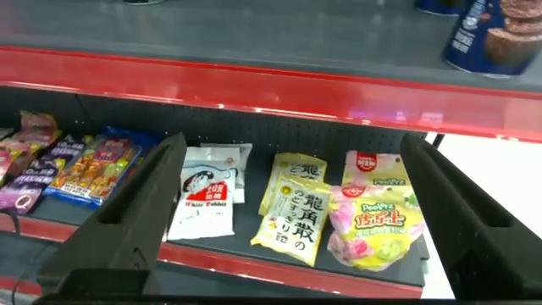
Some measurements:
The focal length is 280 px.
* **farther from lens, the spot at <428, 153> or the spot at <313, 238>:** The spot at <313, 238>.
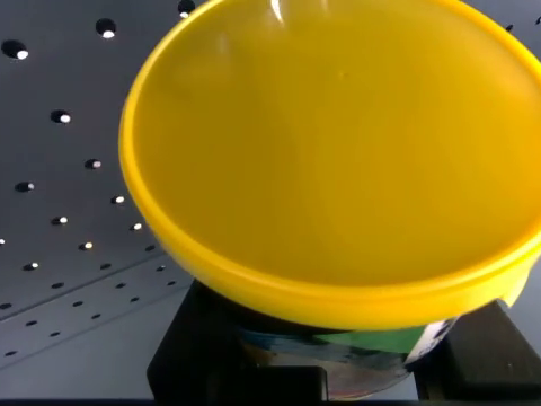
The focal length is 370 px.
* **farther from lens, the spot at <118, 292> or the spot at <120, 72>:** The spot at <118, 292>.
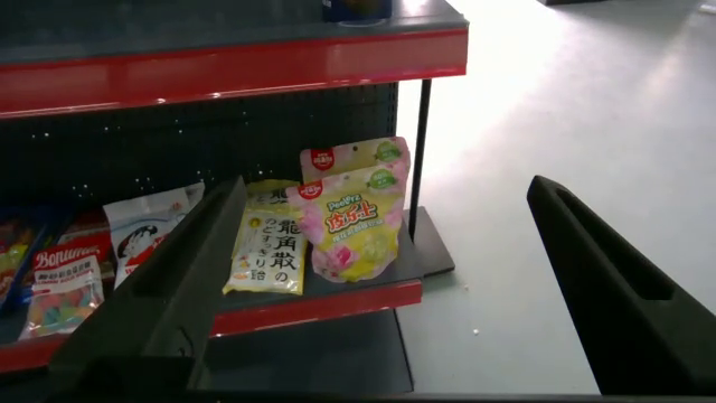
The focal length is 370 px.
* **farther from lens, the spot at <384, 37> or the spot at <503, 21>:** The spot at <503, 21>.
